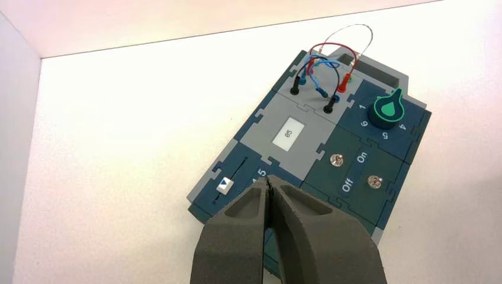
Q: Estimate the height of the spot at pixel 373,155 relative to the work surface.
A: About 8.1cm.
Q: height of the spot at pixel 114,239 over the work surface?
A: About 0.0cm.
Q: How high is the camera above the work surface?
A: About 40.0cm.
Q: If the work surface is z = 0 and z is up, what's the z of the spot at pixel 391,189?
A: About 8.2cm.
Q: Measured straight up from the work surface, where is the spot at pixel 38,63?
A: About 1.7cm.
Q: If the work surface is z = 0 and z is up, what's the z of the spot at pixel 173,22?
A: About 4.2cm.
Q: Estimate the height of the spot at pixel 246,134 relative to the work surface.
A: About 8.2cm.
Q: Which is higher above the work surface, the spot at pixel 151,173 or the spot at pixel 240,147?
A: The spot at pixel 240,147.
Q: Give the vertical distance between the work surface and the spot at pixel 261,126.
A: About 8.2cm.
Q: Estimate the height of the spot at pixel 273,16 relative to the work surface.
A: About 1.6cm.
